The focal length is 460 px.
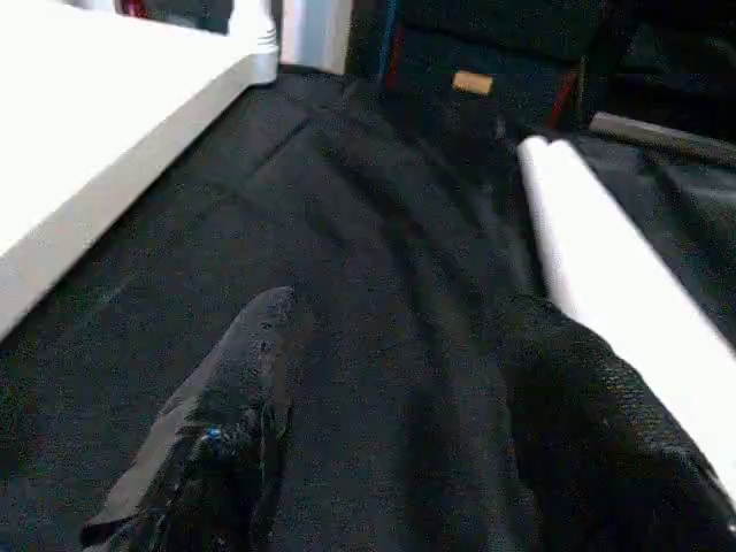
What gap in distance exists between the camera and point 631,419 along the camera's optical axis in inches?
2.68

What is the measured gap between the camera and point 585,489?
0.07 metres

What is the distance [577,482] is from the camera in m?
0.07

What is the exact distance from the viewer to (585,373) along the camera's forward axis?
0.257ft

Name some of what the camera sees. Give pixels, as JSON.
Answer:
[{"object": "dark mat", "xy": [345, 229]}]

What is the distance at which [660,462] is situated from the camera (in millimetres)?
61

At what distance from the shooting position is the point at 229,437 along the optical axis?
0.06 m

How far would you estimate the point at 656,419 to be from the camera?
6.7cm

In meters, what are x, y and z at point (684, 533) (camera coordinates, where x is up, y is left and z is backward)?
(-0.031, -0.039, -0.055)

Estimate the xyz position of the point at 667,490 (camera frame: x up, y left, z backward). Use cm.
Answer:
(-2.8, -3.9, -5.9)

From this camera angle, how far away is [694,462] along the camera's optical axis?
6.0cm
